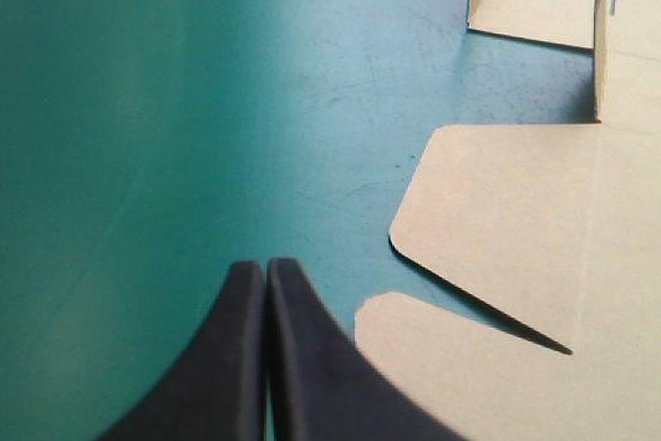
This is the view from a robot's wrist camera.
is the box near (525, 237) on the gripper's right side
Yes.
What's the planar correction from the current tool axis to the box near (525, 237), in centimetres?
Right: 15.1 centimetres, down: 10.2 centimetres.
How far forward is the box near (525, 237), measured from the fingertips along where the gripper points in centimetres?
Approximately 20.7 centimetres.
